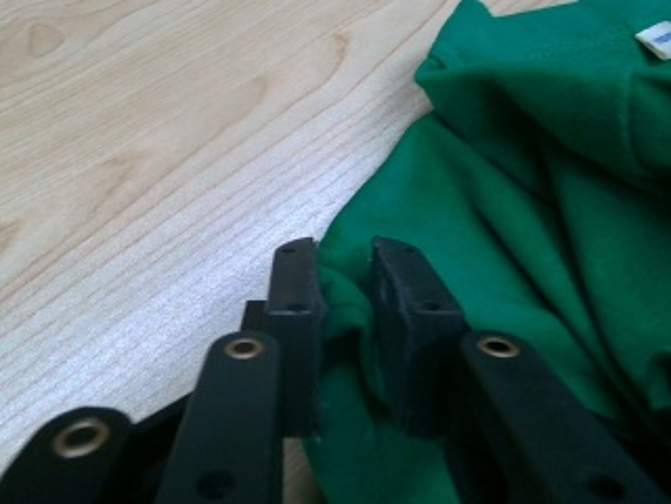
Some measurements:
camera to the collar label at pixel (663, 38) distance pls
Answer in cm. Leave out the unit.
14.8
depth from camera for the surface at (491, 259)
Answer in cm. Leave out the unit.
10.6
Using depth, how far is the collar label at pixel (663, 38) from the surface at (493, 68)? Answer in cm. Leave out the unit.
7.8
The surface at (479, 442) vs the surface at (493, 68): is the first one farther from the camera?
no
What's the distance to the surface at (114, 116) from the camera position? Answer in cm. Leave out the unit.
12.9
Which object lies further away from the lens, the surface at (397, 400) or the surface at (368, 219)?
surface at (368, 219)
